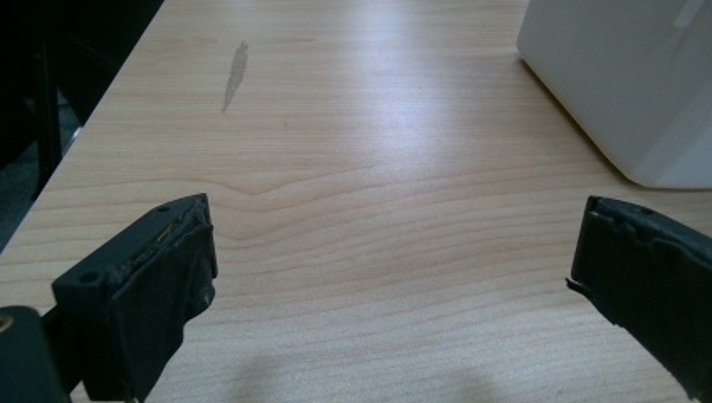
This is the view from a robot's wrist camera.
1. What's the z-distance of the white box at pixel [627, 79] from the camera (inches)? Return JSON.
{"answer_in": 7.0}
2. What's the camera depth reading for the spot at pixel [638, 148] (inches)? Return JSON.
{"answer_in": 6.8}
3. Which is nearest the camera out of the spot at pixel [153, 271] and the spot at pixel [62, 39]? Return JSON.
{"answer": "spot at pixel [153, 271]"}
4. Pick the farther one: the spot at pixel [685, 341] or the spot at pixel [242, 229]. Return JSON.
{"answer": "spot at pixel [242, 229]"}
